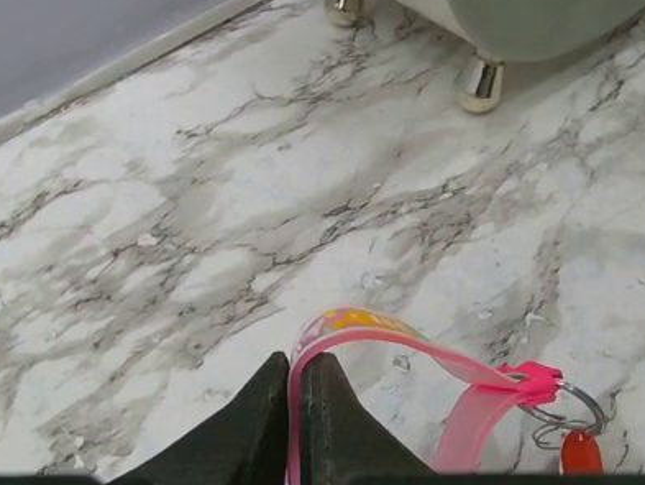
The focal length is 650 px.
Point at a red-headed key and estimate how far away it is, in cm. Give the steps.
Position in the image: (583, 452)
Endpoints: (559, 453), (599, 451)
Size in pixels = sqrt((599 - 559)^2 + (453 - 451)^2) = 40 px
Actual size ≈ 1.3 cm
Depth = focal length * actual size / size in pixels = 650 * 1.3 / 40 = 21.1 cm
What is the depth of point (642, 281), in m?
0.27
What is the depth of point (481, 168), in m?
0.32
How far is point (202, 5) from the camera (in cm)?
46.4
